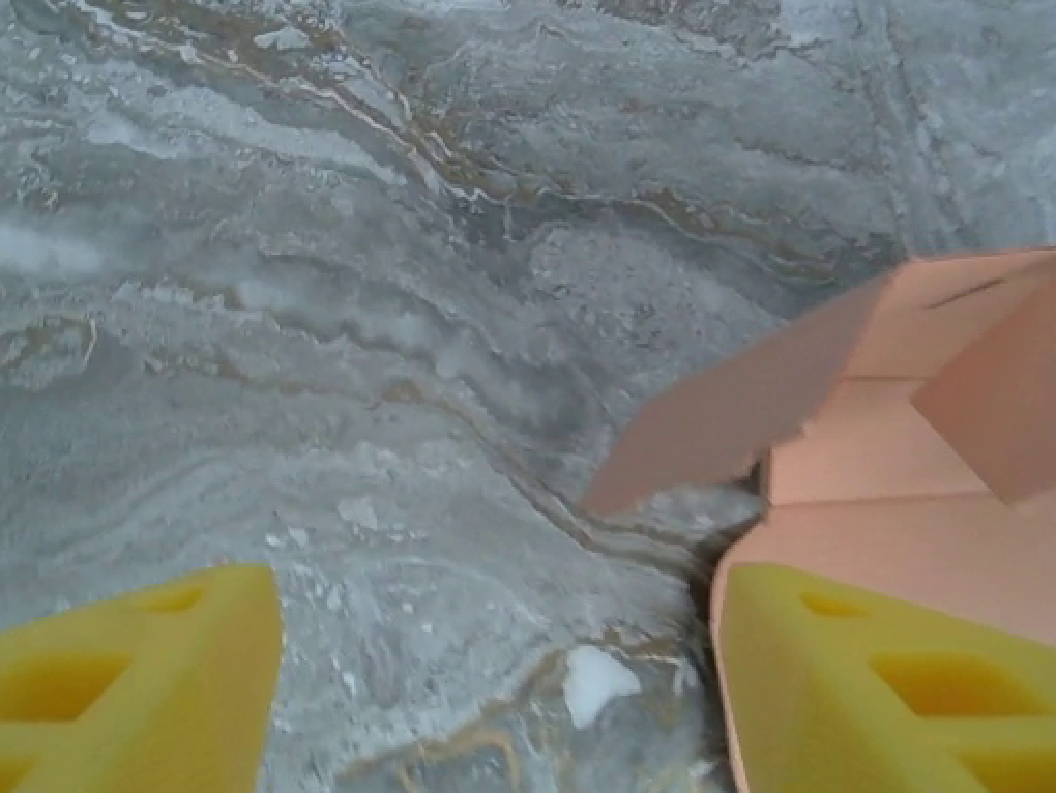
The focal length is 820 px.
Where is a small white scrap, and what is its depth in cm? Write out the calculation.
Location: (599, 680)
Edges: (571, 650), (607, 703)
Size in pixels = √((607 − 571)² + (703 − 650)²) = 64 px
Real size ≈ 1.6 cm
Distance from the camera = focal length × real size ÷ size in pixels = 820 × 1.6 ÷ 64 = 20.5 cm
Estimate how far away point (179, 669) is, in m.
0.07
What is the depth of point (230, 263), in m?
0.22
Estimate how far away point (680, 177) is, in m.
0.29
